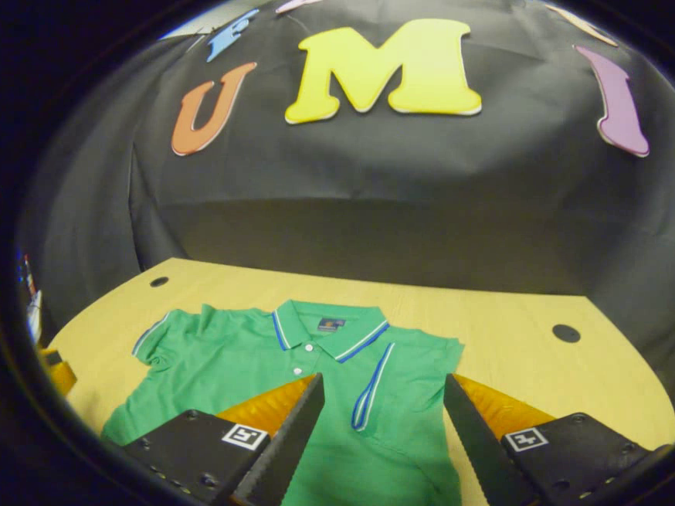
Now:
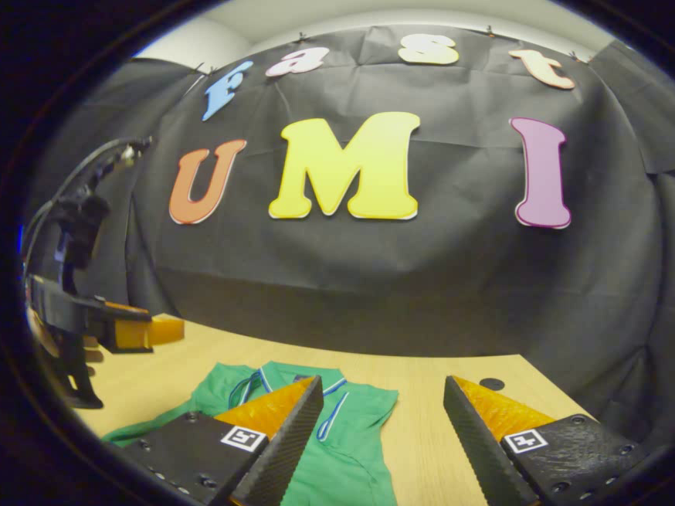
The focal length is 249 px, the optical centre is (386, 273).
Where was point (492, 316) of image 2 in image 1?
[567, 247]
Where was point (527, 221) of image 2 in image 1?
[610, 138]
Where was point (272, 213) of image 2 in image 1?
[289, 118]
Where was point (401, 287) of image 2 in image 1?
[463, 199]
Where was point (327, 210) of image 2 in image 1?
[361, 106]
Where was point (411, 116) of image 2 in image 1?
[458, 23]
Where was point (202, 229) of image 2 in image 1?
[207, 154]
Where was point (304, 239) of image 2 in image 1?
[332, 142]
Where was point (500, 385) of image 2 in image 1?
[574, 334]
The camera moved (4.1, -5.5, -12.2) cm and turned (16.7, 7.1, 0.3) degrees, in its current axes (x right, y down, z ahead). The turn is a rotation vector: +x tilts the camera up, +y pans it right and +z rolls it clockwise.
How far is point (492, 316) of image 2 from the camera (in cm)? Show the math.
Same point in image 1: (567, 247)
Lens distortion: too large to triangulate
Depth by eye ~ 52.5 cm
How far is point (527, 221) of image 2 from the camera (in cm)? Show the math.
Same point in image 1: (610, 138)
Lens distortion: too large to triangulate
Depth by eye ~ 45.4 cm
